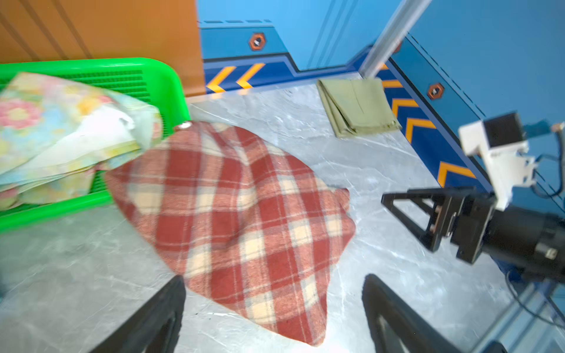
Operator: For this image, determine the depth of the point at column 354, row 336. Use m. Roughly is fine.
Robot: About 0.36 metres.
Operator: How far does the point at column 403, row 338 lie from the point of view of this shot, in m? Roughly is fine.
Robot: About 0.07 metres.
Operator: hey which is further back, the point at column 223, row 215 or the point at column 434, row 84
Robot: The point at column 434, row 84.
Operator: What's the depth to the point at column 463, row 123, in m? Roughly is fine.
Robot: About 0.55 metres.
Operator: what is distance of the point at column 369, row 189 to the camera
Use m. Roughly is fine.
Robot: About 0.51 metres.
